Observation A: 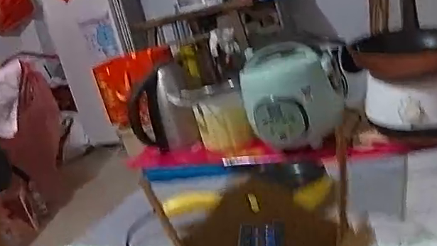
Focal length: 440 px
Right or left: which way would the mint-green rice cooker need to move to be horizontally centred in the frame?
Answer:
left
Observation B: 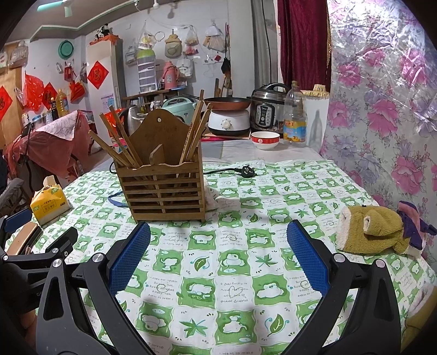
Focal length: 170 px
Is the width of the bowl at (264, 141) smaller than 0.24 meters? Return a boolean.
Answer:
True
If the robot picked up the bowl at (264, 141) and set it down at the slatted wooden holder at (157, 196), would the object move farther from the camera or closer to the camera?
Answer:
closer
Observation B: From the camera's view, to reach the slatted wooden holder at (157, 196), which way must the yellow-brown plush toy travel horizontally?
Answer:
left
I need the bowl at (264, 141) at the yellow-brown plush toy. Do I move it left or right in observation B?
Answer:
right
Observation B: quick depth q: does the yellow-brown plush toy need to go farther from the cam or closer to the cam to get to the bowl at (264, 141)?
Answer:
farther
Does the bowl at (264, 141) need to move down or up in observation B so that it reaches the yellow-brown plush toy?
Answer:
down
